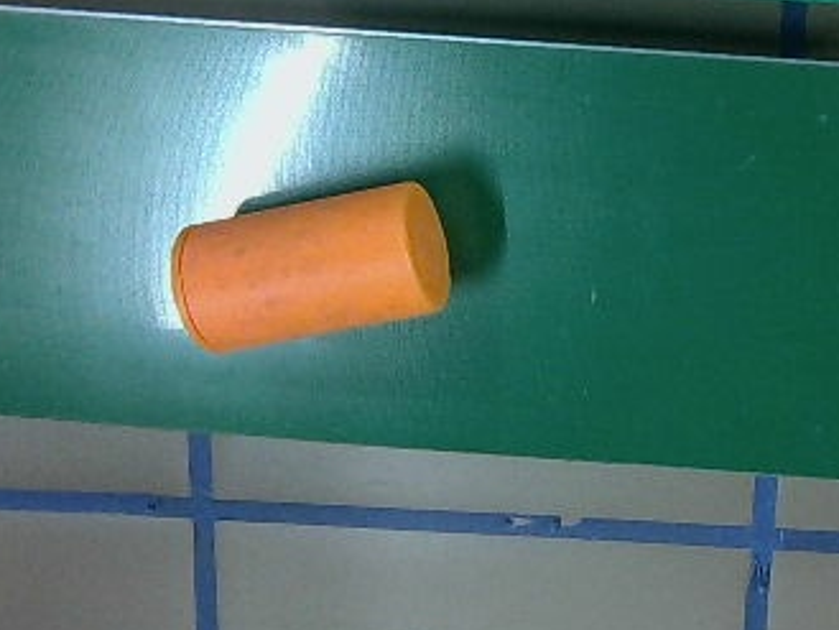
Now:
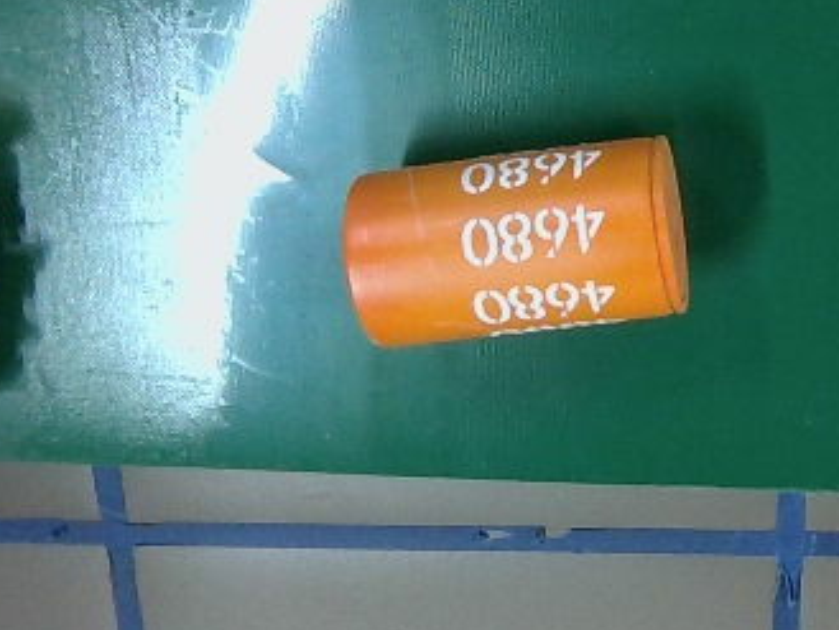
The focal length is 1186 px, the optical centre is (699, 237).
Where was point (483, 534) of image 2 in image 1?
[509, 521]
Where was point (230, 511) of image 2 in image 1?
[300, 494]
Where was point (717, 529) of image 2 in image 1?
[703, 524]
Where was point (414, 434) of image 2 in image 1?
[470, 419]
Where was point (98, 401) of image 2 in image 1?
[222, 382]
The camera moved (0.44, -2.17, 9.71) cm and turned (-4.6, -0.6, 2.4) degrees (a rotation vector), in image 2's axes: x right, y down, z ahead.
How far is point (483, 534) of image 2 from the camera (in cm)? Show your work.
Match in image 1: (509, 521)
Lens distortion: small
Without the rotation = (509, 521) rotated by (4.6, 0.6, -2.4) degrees = (535, 429)
Shift in y = 429 - 534 = -105 px
Pixels from centre = 429 - 237 = 192 px
Depth = (focal length × move down - pixels from centre × move ahead) / shift = (1186 × (-2.17) - 192 × 9.71) / (-105) = (-2573.62 - 1864.32) / (-105) = -4437.94 / (-105) = 42.3 cm
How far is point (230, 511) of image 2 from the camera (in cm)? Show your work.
Match in image 1: (300, 494)
Lens distortion: small
Without the rotation = (300, 494) rotated by (4.6, 0.6, -2.4) degrees = (328, 411)
Shift in y = 411 - 511 = -100 px
Pixels from centre = 411 - 237 = 174 px
Depth = (focal length × move down - pixels from centre × move ahead) / shift = (1186 × (-2.17) - 174 × 9.71) / (-100) = (-2573.62 - 1689.54) / (-100) = -4263.16 / (-100) = 42.6 cm
